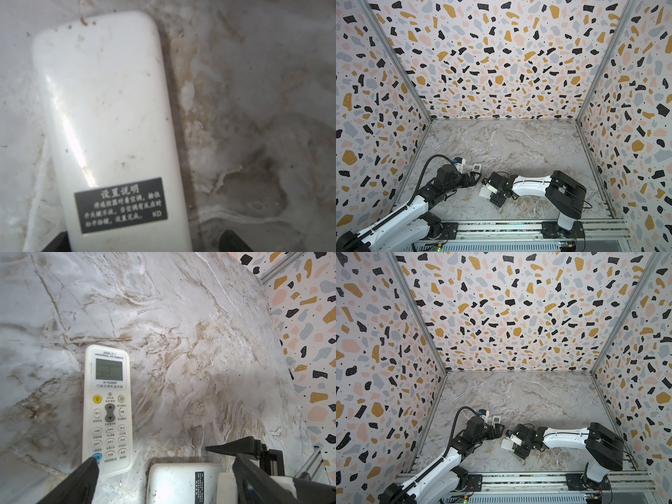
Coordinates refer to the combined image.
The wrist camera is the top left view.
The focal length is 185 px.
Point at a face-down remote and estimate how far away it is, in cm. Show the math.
Location: (112, 132)
Edges: (56, 173), (177, 154)
Apparent size = √((177 - 56)² + (173 - 154)²) = 122 px
True size ≈ 5.1 cm
Depth = focal length × true size / apparent size = 185 × 5.1 / 122 = 7.7 cm
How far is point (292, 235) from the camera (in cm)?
9.7
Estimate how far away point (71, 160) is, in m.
0.076
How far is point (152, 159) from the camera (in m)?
0.076
